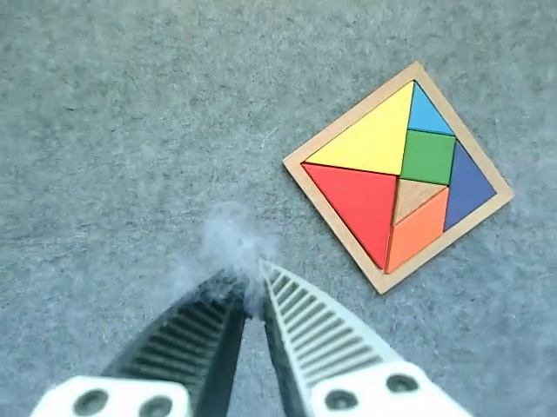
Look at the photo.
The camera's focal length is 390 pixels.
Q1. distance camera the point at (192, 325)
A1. Its depth is about 9.8cm.

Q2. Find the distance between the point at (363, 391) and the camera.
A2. Close to 7.3cm.

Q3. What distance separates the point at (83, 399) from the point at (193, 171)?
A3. Roughly 21.7cm.

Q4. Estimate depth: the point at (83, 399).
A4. 7.2cm.

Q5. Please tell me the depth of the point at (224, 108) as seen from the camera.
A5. The camera is 27.9cm from the point at (224, 108).

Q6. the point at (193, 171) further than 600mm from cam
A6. No

